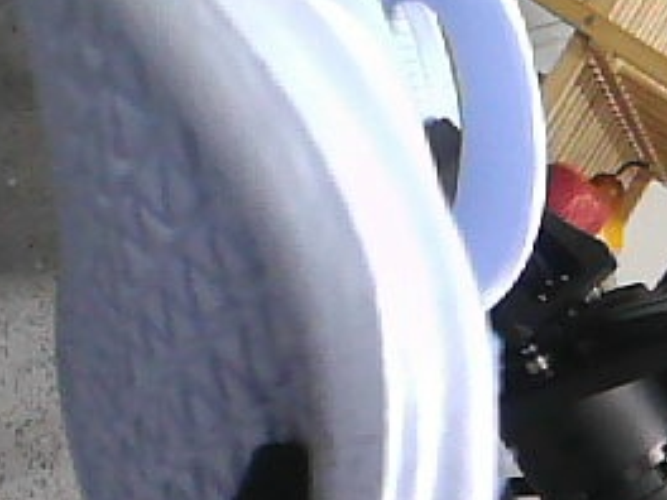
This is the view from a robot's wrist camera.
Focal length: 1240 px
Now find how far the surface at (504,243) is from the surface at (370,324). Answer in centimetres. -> Around 22.3 centimetres
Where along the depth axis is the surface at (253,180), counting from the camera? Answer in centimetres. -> Around 9.8 centimetres
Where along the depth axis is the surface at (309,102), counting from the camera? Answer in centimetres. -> Around 10.0 centimetres
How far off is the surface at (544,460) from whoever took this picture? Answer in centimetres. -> Around 37.9 centimetres
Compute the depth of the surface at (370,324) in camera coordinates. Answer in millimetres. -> Around 93 millimetres
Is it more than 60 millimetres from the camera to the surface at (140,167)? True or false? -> True
